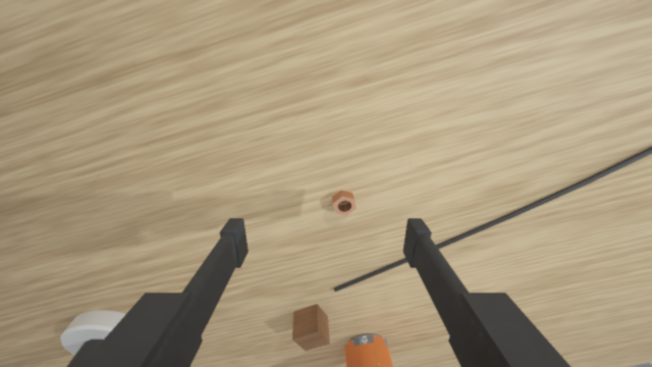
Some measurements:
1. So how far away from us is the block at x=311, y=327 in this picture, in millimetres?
282 mm
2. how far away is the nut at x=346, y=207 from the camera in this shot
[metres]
0.220 m
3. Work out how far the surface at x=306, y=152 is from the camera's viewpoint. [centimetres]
19.4 cm
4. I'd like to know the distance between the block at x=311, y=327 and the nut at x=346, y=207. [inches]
6.5 in
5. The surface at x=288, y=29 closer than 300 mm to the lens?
yes
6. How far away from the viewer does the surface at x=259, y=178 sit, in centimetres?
20.4 cm
